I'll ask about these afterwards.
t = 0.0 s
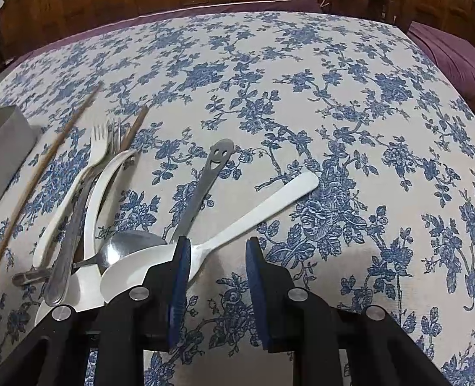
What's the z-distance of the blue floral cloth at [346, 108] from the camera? 22.7 cm
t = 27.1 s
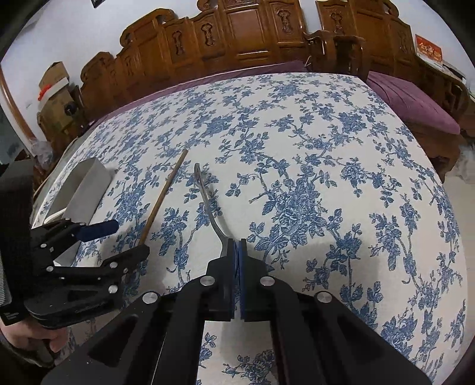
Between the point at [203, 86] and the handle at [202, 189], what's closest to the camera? the handle at [202, 189]
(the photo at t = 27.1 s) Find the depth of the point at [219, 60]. 90.1 cm
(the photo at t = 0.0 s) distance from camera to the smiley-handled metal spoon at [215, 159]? 20.1 cm
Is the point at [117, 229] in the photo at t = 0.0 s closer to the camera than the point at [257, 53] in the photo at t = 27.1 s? yep
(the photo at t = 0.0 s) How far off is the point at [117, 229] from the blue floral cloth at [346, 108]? 22.8 cm
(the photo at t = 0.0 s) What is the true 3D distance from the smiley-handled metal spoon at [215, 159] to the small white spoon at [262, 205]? 5.5 cm
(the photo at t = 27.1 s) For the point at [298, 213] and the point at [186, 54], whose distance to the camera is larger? the point at [186, 54]
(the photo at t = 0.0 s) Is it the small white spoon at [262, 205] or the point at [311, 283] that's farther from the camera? the small white spoon at [262, 205]
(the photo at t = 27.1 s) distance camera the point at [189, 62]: 92.7 cm
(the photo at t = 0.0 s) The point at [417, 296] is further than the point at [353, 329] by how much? 5.5 cm
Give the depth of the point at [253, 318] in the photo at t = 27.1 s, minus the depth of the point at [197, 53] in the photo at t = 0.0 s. -25.8 cm
